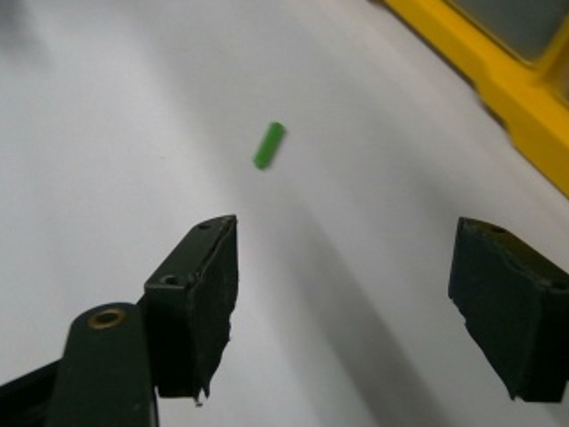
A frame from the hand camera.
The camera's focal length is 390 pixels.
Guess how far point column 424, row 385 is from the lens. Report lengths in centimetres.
14.3 centimetres
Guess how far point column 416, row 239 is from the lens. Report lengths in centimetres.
16.6 centimetres
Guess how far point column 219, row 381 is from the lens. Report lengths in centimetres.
15.5 centimetres
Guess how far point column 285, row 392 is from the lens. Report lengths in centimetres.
15.0 centimetres
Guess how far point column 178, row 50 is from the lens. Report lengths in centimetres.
23.3 centimetres
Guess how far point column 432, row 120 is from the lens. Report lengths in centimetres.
18.9 centimetres
